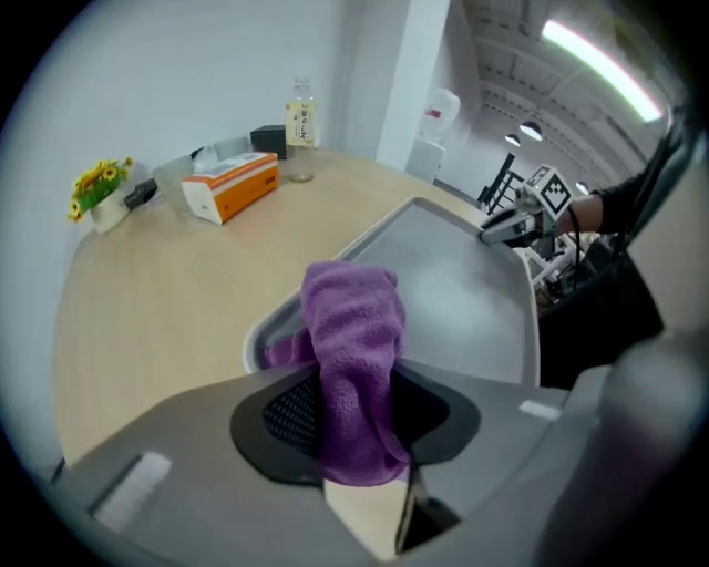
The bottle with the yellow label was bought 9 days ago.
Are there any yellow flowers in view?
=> Yes, there are yellow flowers in a small white pot.
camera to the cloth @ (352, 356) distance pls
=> Depth: 8.2 centimeters.
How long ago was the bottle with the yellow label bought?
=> 9 days ago.
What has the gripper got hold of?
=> The gripper is holding a purple cloth.
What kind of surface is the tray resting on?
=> A light wooden table.
